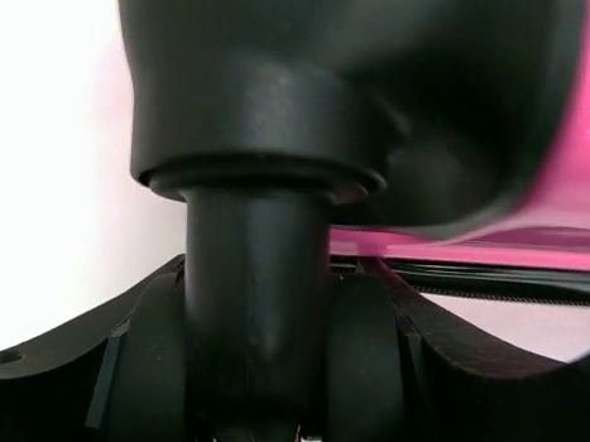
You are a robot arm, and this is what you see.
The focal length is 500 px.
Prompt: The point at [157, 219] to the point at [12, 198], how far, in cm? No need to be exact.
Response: 8 cm

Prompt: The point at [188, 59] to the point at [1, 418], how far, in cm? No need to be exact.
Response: 5 cm

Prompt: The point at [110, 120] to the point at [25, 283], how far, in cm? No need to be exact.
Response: 10 cm

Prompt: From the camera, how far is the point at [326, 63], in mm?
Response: 76 mm

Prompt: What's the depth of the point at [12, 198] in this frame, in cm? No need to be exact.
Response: 28 cm

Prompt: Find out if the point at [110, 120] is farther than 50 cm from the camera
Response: Nope

